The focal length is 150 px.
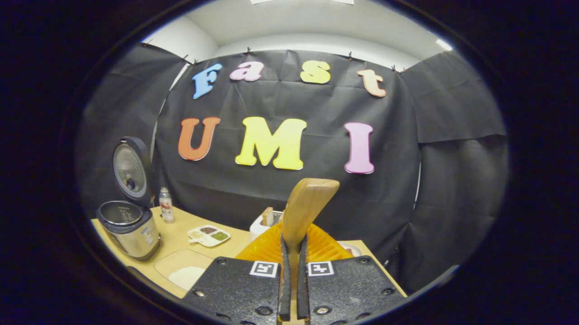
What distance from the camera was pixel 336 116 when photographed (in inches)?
29.29

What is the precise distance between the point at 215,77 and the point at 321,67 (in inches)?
29.79

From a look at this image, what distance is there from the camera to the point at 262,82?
0.788 meters

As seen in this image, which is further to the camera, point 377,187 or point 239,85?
point 239,85

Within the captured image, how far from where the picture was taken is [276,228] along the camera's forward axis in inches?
4.90

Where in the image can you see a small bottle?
(166, 205)

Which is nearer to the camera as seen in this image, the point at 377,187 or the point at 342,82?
the point at 377,187

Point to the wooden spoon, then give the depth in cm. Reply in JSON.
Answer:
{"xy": [308, 205], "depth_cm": 9.5}

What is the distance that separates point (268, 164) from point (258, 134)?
201 mm

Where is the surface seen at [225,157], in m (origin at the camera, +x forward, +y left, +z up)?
(0.743, 0.363, 0.046)

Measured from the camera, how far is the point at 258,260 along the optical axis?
74 mm

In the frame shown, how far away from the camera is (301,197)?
3.69 inches

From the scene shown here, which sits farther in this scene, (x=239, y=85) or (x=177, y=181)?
(x=239, y=85)

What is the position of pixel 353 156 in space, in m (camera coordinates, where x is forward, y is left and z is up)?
(0.697, -0.326, 0.051)

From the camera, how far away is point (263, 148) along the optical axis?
757mm

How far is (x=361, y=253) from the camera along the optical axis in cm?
40.9

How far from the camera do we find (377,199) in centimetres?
66.5

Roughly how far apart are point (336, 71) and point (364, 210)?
1.016 meters

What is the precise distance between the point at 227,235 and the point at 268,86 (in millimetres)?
963
